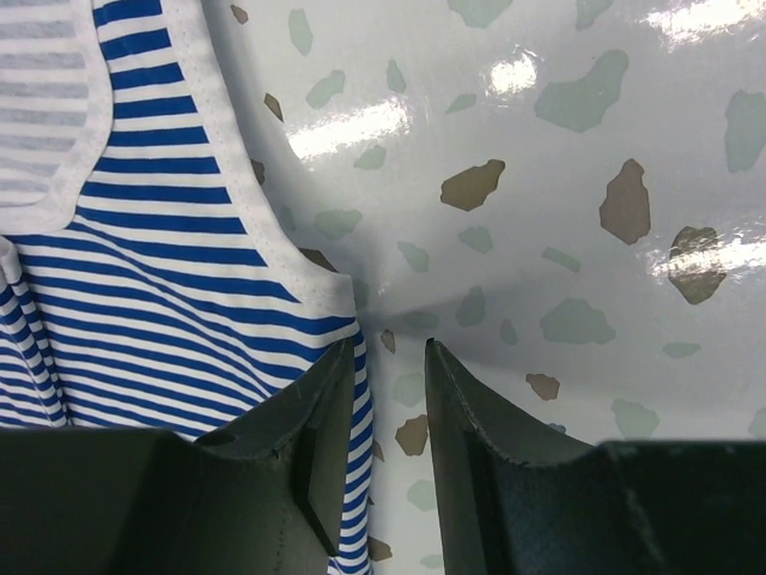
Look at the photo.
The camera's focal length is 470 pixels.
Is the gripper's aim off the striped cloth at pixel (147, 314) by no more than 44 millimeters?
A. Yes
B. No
B

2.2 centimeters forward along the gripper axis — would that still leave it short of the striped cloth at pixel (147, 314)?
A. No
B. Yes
B

